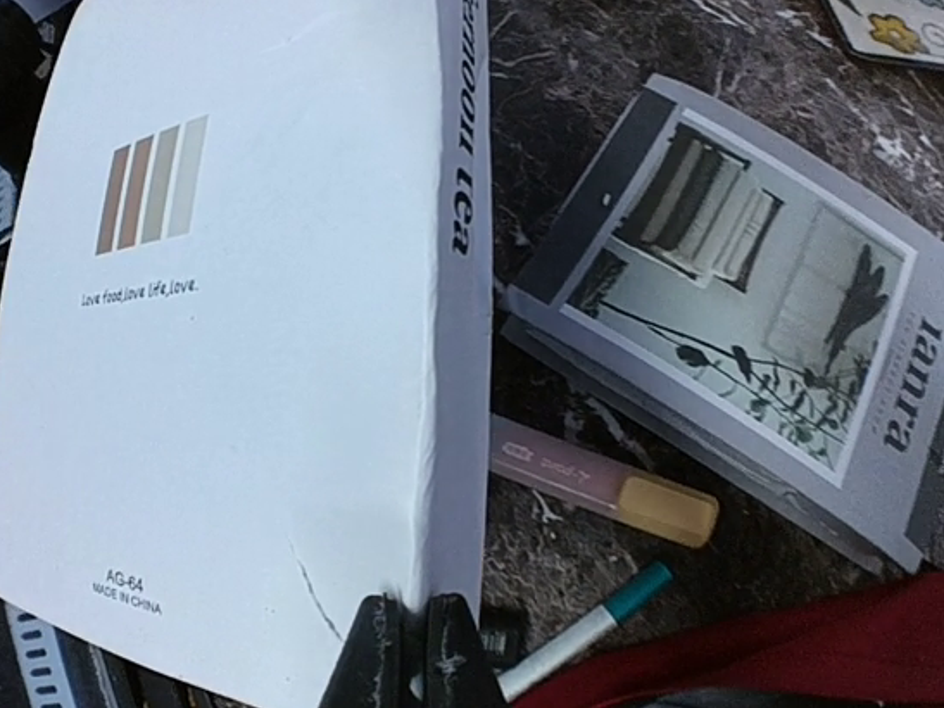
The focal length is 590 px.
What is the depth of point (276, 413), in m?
0.11
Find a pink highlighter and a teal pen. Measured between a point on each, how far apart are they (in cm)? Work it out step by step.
Pink highlighter: at (599, 482), depth ~ 22.6 cm
Teal pen: at (591, 629), depth ~ 21.1 cm
Offset across the image ~ 6.0 cm
Depth offset = 22.6 - 21.1 = 1.5 cm
Distance = sqrt(offset across the image**2 + depth offset**2) = sqrt(6.0**2 + 1.5**2) = 6.2 cm
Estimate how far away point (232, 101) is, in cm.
13.3
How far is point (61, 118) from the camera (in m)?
0.17
